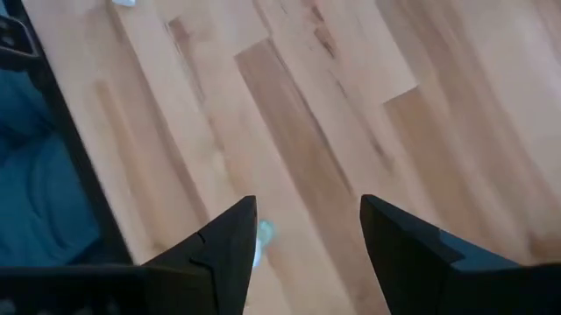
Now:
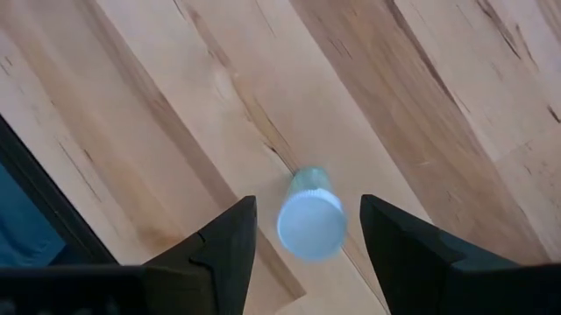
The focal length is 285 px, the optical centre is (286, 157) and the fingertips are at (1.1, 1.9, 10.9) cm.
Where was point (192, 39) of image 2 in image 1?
[206, 133]
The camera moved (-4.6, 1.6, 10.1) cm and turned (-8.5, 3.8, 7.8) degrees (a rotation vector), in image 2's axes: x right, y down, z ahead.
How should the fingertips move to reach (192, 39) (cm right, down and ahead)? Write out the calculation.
Match in image 1: (206, 133)
Lens distortion: small
With the camera's turn undone = (206, 133) rotated by (8.5, -3.8, -7.8) degrees = (178, 102)
Shift in y = 102 - 39 = 63 px
Pixels from centre = 102 - 157 = -55 px
Depth = (focal length · move down - pixels from centre · move ahead) / shift = (285 · 1.6 - (-55) · 10.1) / 63 = (456 - (-555.5)) / 63 = 1011.5 / 63 = 16.1 cm
Right of the camera = (x - centre x) · depth / focal length = (192 - 286) · 16.1 / 285 = -5.3 cm
Down from the camera = (y - centre y) · depth / focal length = (39 - 157) · 16.1 / 285 = -6.7 cm
From the fingertips = (right, down, depth) - fingertips = (-5.3, -6.7, 16.1) - (1.1, 1.9, 10.9) = (-6.4, -8.6, 5.2) cm
Would closing now pinch that exact spot? no
